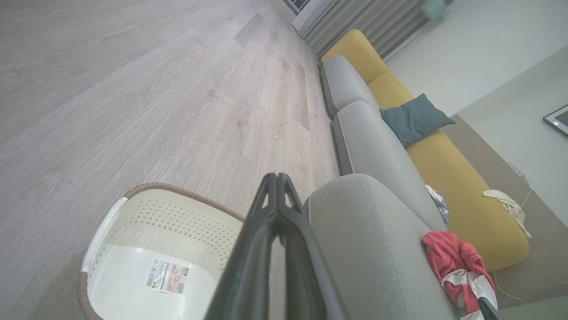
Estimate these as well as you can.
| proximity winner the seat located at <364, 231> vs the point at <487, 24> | seat located at <364, 231> |
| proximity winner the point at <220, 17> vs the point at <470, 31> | point at <220, 17> |
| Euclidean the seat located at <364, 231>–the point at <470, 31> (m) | 3.17 |
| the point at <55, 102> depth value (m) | 0.48 |
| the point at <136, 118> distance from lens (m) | 0.61 |
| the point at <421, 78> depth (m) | 2.62 |
